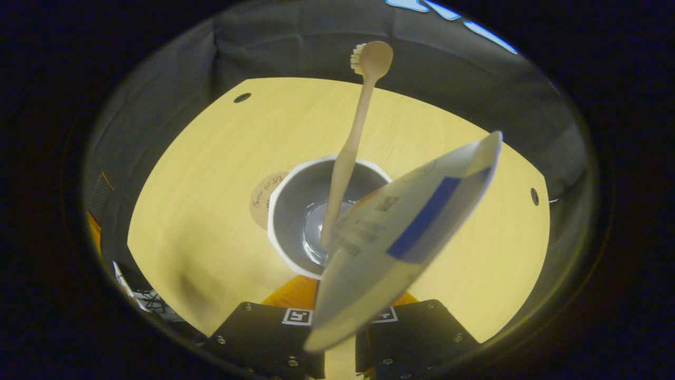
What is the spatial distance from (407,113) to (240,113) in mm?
383

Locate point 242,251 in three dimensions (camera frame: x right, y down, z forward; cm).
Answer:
(-13.6, 9.1, 19.8)

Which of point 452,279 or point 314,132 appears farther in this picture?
point 314,132

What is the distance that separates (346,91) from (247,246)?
41.3cm

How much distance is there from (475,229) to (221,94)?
3.631 ft

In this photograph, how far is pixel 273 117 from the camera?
0.299m

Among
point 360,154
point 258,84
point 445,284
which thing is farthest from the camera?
point 258,84

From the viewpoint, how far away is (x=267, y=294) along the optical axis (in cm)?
17.4

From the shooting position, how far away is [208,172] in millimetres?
251

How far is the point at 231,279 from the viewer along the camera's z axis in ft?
0.591

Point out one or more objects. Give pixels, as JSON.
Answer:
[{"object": "toothpaste tube", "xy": [390, 237]}, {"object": "cup", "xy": [295, 211]}]

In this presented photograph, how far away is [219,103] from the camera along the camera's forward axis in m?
0.349

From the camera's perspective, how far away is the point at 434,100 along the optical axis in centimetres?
36.4

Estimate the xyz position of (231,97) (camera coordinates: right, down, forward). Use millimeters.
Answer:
(-328, -339, 357)

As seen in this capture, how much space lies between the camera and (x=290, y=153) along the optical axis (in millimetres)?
259

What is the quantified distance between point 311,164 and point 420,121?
30.0cm

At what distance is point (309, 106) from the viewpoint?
0.308 m
